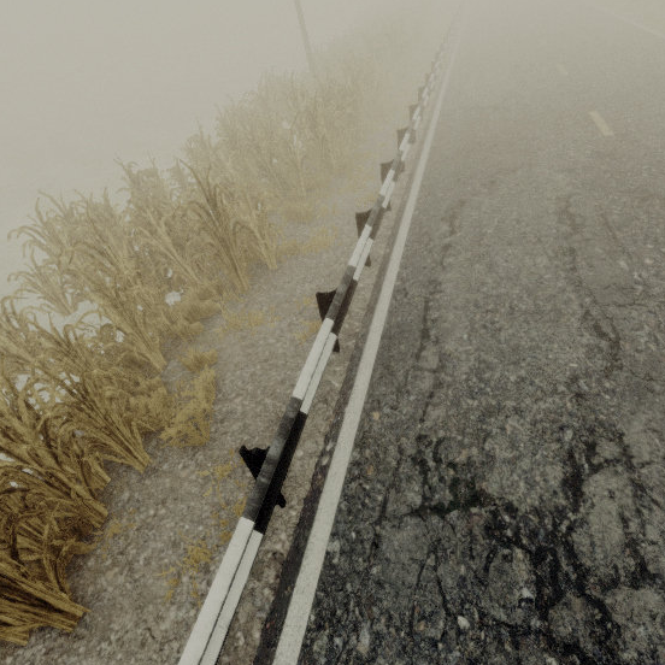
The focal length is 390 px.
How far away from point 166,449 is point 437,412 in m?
2.94

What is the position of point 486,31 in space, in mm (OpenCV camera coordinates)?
(8631, -16895, 22345)

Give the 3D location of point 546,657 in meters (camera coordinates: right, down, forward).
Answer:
(1.27, 1.94, 2.27)

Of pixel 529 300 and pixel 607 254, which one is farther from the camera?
pixel 607 254

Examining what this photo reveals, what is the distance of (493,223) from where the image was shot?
622 cm

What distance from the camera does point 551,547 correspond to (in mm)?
2695

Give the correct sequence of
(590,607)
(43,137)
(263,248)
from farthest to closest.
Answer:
1. (43,137)
2. (263,248)
3. (590,607)

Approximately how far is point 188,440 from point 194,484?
46 centimetres

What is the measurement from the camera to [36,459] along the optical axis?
3.07m

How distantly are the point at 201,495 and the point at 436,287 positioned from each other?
150 inches

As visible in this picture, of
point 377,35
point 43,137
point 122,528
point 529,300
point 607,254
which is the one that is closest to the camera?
point 122,528

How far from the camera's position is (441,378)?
159 inches

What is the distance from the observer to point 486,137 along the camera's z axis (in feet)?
30.4

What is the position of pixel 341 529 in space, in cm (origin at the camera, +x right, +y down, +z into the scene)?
(7, 160, 309)

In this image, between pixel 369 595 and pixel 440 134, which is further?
pixel 440 134

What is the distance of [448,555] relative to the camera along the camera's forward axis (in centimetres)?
278

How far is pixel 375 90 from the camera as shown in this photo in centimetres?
1364

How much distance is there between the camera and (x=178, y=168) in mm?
10252

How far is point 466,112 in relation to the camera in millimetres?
11182

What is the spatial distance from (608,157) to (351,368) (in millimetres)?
6561
